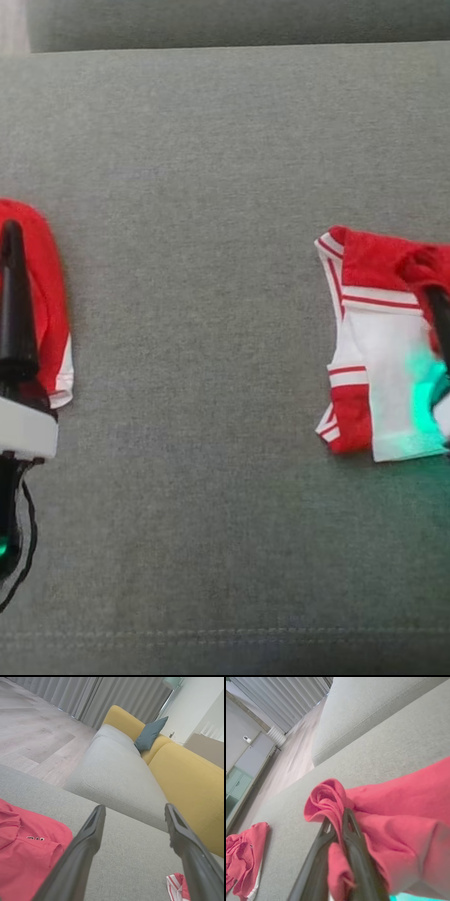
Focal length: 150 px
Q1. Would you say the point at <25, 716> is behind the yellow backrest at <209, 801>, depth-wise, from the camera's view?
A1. yep

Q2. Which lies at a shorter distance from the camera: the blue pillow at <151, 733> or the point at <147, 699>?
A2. the blue pillow at <151, 733>

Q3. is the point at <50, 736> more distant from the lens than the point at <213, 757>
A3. yep

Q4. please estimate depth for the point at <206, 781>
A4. around 0.75 m

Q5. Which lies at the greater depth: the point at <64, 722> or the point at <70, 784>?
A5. the point at <64, 722>

